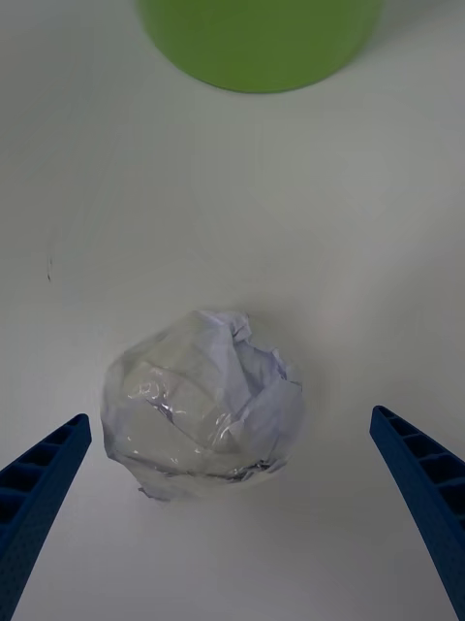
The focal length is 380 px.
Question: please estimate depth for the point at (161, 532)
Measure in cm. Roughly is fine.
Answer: 18 centimeters

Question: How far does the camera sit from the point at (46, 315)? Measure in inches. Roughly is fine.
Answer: 8 inches

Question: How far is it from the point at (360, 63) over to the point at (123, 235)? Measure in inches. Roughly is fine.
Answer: 7 inches

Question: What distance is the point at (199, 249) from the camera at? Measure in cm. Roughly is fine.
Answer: 20 centimeters

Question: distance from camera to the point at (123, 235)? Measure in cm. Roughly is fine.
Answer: 21 centimeters

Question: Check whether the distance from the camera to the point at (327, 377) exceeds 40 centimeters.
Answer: no

